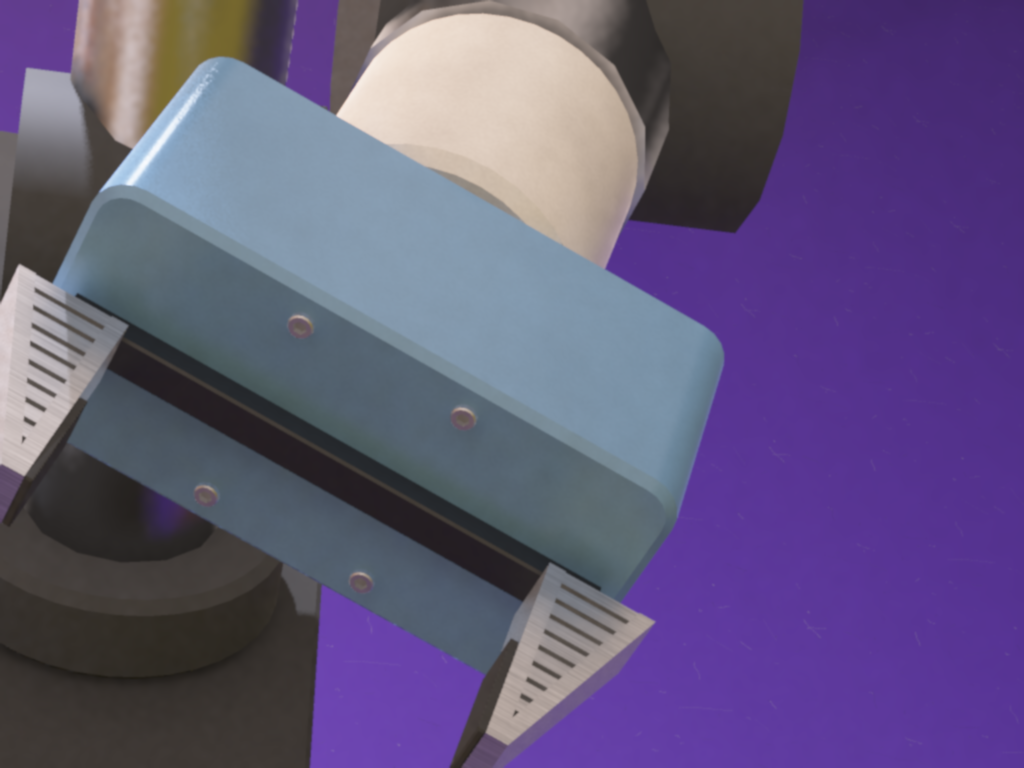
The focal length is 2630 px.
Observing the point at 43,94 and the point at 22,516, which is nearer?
the point at 43,94

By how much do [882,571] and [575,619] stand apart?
2021 millimetres

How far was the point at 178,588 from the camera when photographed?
0.918 m

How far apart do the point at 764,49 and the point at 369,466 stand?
0.187 meters

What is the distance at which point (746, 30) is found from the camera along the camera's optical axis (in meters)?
0.622

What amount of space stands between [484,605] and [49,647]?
44.5cm

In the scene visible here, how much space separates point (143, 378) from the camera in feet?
1.588

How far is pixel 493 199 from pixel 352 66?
0.135 meters

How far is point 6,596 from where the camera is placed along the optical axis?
0.913 m

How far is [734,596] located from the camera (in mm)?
2383

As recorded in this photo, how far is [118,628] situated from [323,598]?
135.7 cm

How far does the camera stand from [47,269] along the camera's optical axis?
0.848 metres

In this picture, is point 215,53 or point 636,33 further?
point 215,53

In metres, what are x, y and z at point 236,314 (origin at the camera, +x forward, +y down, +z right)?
(0.479, -0.013, -0.050)

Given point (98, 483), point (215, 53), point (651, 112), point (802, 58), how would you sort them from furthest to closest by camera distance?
point (802, 58), point (98, 483), point (215, 53), point (651, 112)

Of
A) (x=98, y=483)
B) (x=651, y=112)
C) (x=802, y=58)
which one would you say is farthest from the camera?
(x=802, y=58)

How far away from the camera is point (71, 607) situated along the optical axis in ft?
2.967

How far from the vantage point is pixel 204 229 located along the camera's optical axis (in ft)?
1.552

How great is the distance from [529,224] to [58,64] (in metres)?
2.591

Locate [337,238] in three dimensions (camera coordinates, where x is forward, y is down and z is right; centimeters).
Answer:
(48.9, -2.7, -3.3)

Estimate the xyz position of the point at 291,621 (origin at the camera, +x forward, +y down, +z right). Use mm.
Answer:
(973, 88, -82)

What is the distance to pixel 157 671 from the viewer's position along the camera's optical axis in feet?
3.029
